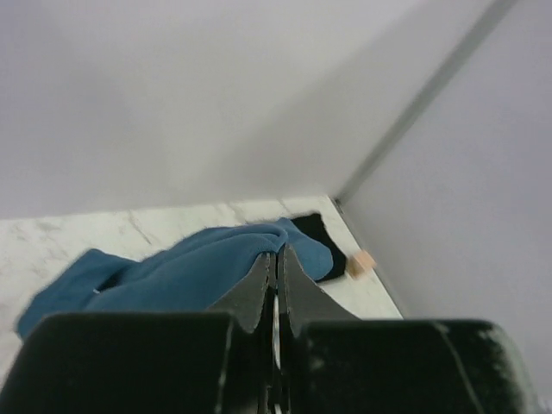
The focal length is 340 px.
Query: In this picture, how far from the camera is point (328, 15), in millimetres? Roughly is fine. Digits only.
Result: 594
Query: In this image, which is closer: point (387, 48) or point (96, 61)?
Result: point (96, 61)
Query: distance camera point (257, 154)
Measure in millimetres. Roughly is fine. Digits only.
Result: 817
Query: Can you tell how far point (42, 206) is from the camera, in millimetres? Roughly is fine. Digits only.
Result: 668
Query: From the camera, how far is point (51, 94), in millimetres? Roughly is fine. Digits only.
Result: 504
